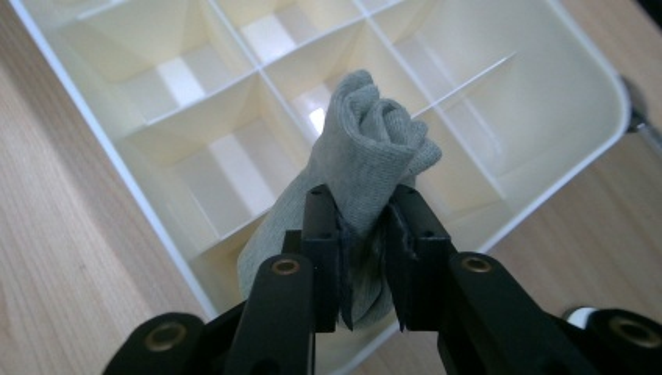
Is it the surface at (141, 105) or the rolled grey sock near (367, 147) that's farther from the camera?
(A) the surface at (141, 105) (B) the rolled grey sock near (367, 147)

A

What is the distance between the camera and the surface at (72, 30)?
(A) 131.8 cm (B) 63.5 cm (C) 30.6 cm (D) 14.8 cm

D

Depth estimate for the surface at (420, 325), please.
(A) 11.3 cm (B) 7.4 cm

B

The surface at (228, 100) and the surface at (437, 75): how much farther off is the second one?
(A) 6.2 cm (B) 2.4 cm (C) 3.9 cm

A

If I'm looking through this camera, how far away is the surface at (77, 158)?
(A) 17.9 cm (B) 27.2 cm

A

